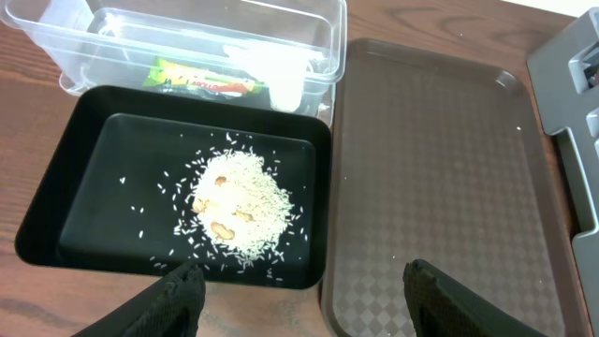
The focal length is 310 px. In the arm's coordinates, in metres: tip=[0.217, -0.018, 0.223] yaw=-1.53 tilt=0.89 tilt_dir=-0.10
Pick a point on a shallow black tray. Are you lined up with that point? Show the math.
Shallow black tray: at (138, 132)
Going straight down, the gripper lands at: (258, 295)
Gap right in the image ≈ -0.149 m
Gap up in the image ≈ 0.170 m
Image right, in the arm's axes = (cos(yaw), sin(yaw)) = (cos(-1.53), sin(-1.53)) = (0.041, -0.999)
Image up, in the arm's axes = (-sin(yaw), cos(yaw)) = (0.999, 0.041)
Move = gap right × image right + gap up × image up = -0.149 × (0.041, -0.999) + 0.170 × (0.999, 0.041) = (0.164, 0.156) m
Goal = tip + move = (0.217, -0.018) + (0.164, 0.156) = (0.381, 0.138) m
Length of the move = √(0.164² + 0.156²) = 0.226 m
Lined up (within 0.02 m)? 0.226 ≥ 0.02, so no
